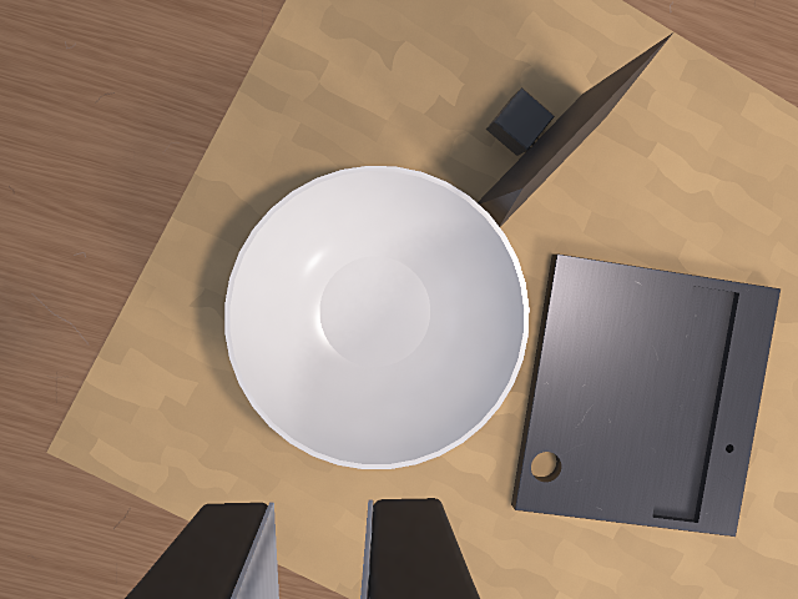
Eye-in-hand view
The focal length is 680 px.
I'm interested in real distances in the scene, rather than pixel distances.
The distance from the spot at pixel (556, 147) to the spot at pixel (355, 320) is 17.5 centimeters.
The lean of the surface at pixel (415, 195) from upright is 28°.
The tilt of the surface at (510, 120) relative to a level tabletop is 0°.
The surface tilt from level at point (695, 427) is 0°.
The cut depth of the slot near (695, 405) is 0.6 centimeters.
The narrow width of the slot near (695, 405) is 3.3 centimeters.
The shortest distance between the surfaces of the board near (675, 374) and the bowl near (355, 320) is 4.2 centimeters.
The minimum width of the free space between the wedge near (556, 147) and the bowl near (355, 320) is 0.7 centimeters.
